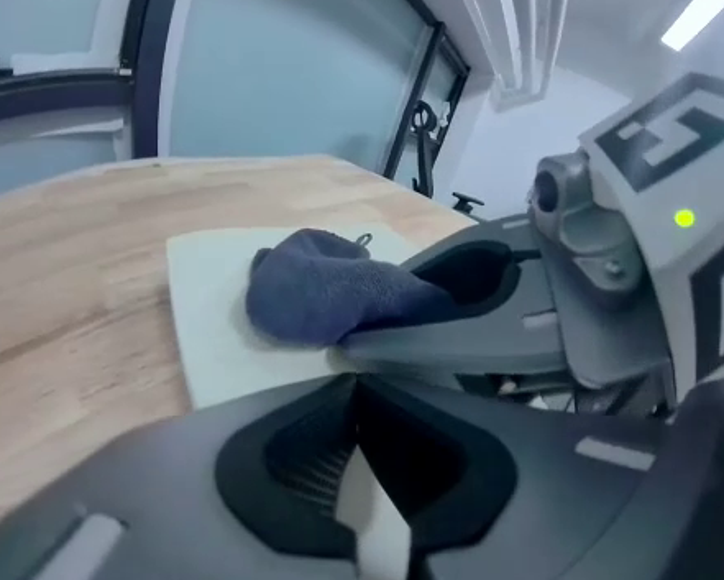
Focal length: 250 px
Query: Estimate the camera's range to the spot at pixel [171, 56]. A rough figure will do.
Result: roughly 0.45 metres
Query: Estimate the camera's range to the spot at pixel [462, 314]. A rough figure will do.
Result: roughly 0.10 metres
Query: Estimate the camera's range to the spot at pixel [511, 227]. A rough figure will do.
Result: roughly 0.11 metres
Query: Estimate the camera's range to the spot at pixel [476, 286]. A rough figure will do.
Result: roughly 0.13 metres
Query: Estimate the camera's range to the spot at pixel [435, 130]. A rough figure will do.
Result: roughly 2.23 metres
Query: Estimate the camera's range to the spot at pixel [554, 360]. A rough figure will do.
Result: roughly 0.07 metres
